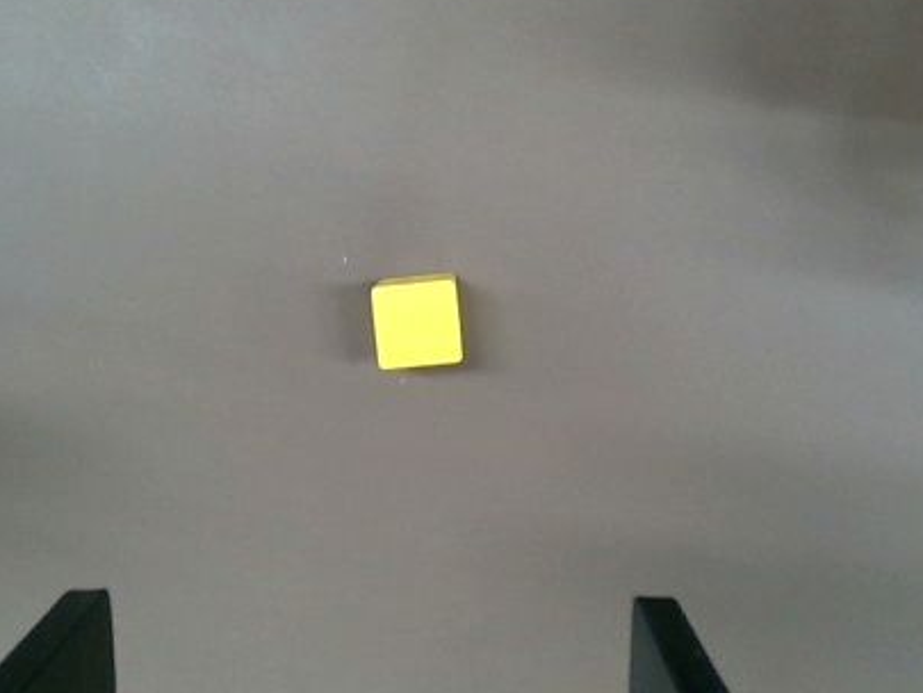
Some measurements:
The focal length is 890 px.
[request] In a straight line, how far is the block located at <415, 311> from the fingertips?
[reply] 35.4 centimetres
